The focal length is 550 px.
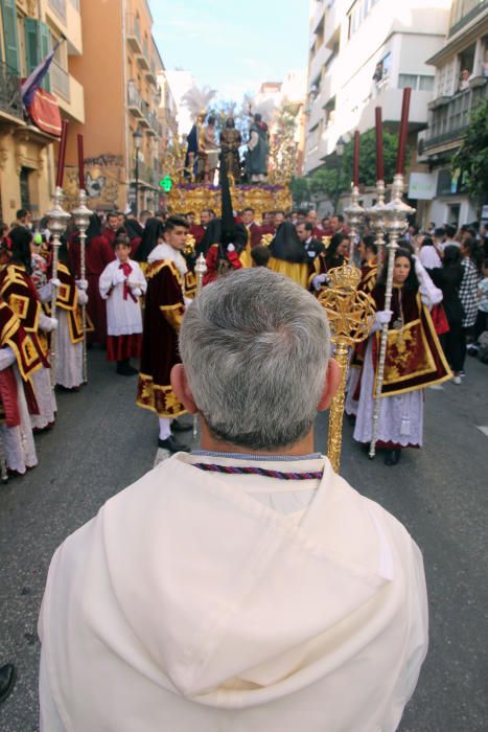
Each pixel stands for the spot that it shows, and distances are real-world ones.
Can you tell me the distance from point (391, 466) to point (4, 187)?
12.5 metres

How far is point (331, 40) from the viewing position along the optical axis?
35469 mm

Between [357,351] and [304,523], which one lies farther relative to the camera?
[357,351]

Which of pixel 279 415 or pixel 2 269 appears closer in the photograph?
pixel 279 415

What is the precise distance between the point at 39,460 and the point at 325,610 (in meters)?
4.03

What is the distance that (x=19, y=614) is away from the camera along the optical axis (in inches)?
105

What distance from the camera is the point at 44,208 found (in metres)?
16.8

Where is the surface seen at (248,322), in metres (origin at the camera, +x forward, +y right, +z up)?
(0.93, 0.01, 0.07)

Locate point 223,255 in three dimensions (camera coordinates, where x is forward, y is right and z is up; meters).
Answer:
(5.86, -0.22, 1.17)

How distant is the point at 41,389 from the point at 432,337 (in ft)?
11.0

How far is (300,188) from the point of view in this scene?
42.5m

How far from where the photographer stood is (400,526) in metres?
1.06

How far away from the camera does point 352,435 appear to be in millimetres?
5207

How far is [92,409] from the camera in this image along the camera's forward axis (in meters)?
5.68

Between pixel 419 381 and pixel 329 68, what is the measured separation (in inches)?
1536

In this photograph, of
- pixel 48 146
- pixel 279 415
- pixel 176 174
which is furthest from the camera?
pixel 48 146

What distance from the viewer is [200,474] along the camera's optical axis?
0.89 metres

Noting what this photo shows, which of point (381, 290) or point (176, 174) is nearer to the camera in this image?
point (381, 290)

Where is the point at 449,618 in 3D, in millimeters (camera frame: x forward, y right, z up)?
(2736, 1017, -1247)

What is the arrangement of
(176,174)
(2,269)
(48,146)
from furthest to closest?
(48,146)
(176,174)
(2,269)

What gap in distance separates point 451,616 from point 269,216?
10119mm

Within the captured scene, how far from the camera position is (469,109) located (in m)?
19.1

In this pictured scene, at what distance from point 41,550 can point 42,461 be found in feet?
4.34
